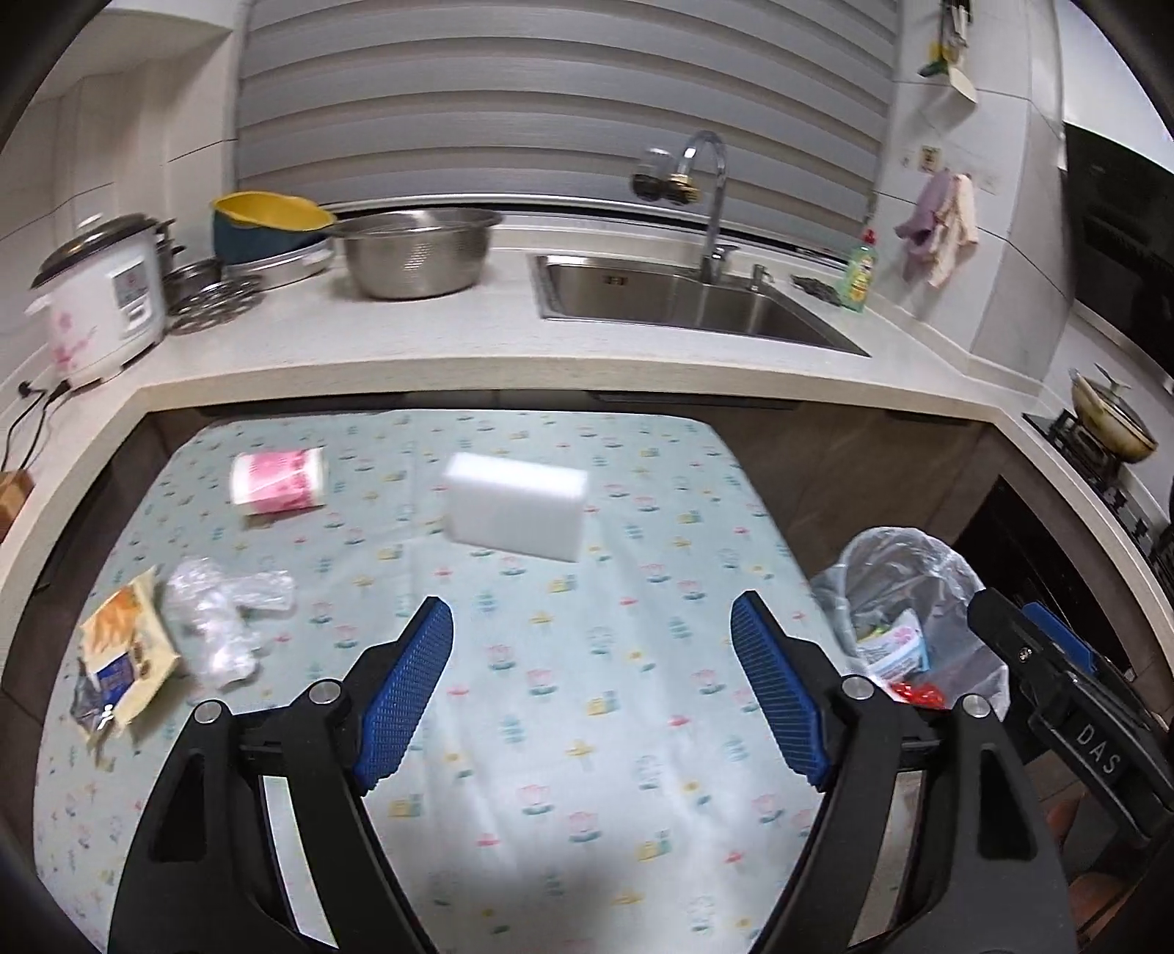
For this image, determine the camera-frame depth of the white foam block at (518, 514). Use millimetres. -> 315 millimetres.
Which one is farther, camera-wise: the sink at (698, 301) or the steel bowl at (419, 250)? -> The sink.
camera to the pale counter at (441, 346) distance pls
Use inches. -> 18.4 inches.
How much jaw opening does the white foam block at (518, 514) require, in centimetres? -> 10.1 centimetres.
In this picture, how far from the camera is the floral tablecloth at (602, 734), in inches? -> 9.3 inches.
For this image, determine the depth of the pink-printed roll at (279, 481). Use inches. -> 12.6 inches.
